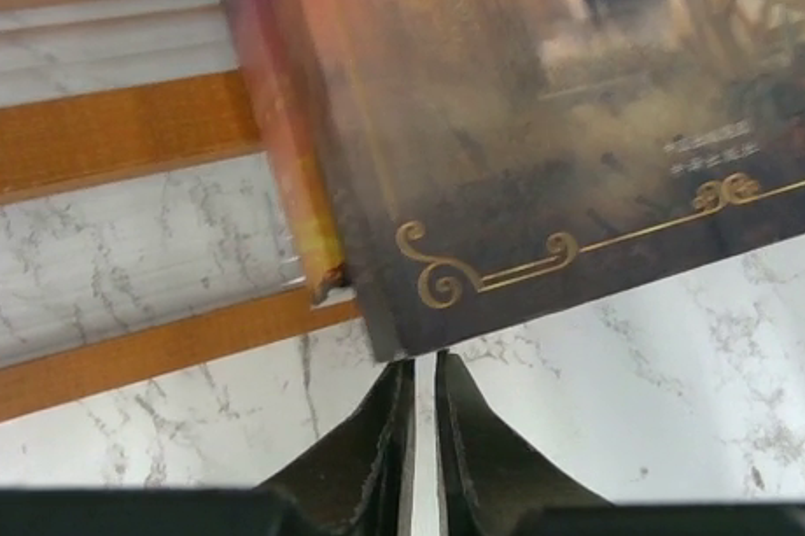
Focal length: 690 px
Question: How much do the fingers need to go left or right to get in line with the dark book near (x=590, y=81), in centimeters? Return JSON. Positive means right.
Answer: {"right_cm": 3.2}

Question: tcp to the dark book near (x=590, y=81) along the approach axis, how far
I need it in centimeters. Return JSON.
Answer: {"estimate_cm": 3.1}

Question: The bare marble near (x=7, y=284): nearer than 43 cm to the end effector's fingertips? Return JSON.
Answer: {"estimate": true}

